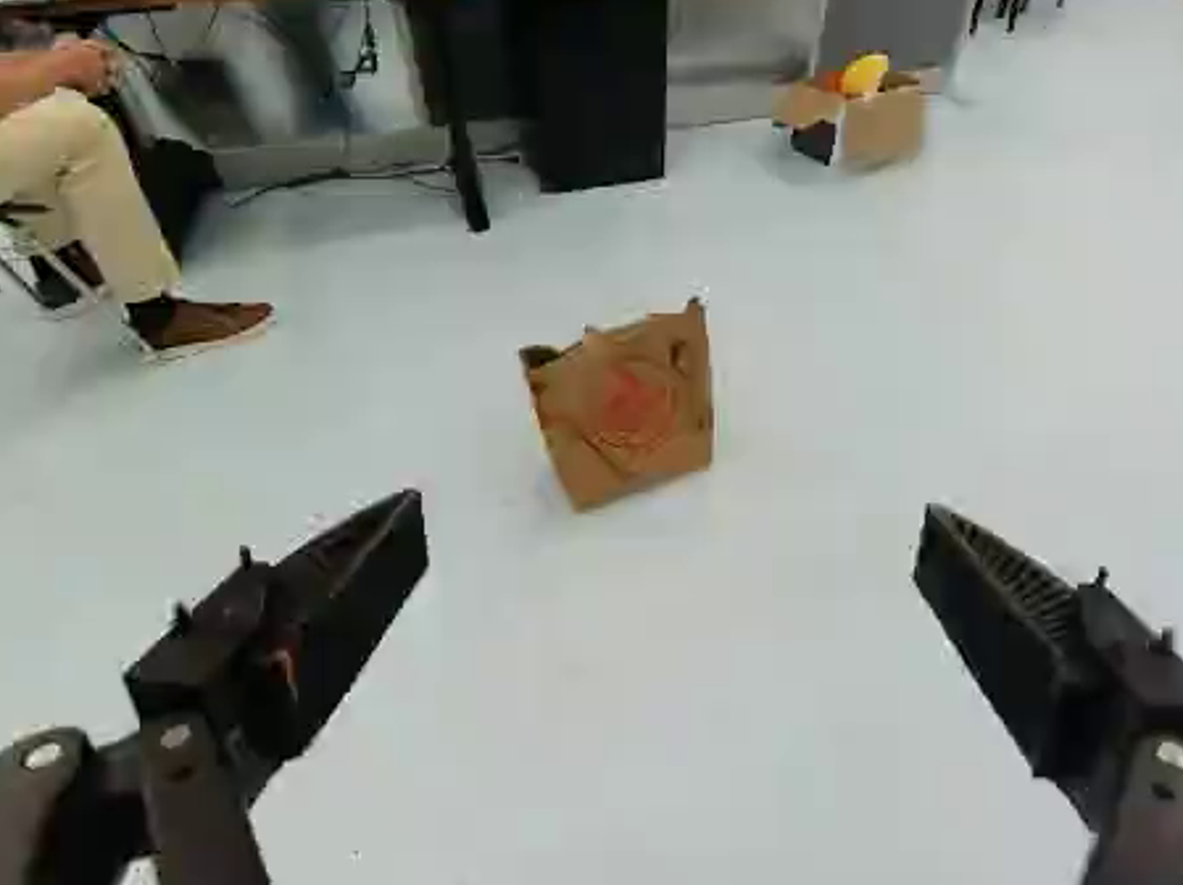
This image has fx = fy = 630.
1. Give me the width of the brown paper grocery bag, please. Use millimeters.
311
2. Give me the range from the camera to the brown paper grocery bag. Use millimeters.
1097
